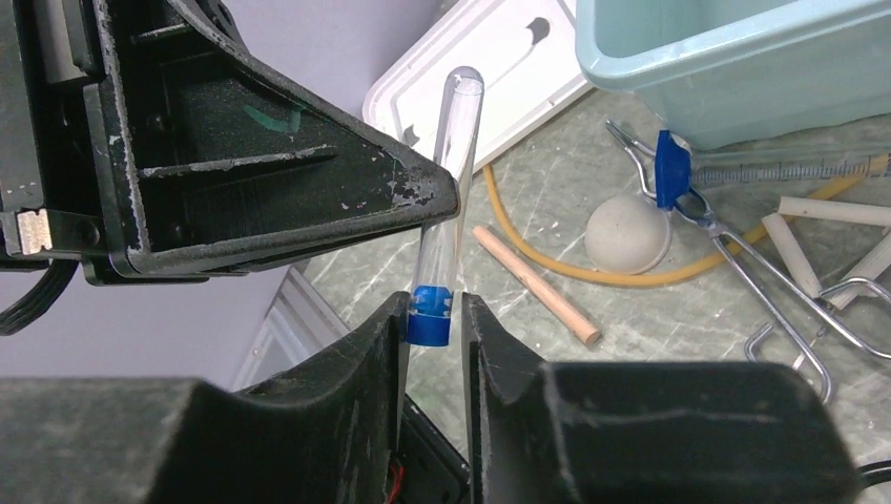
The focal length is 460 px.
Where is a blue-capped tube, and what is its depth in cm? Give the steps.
Pixel: (462, 95)
Edges: (425, 346), (466, 67)
Span in pixels = sqrt((466 - 425)^2 + (346 - 67)^2) = 282 px
Physical span: about 8.3 cm
Distance from the camera = focal length * physical span / span in pixels = 460 * 8.3 / 282 = 13.5 cm
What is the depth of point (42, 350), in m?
0.476
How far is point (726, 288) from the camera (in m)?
0.295
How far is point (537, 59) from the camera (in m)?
0.446
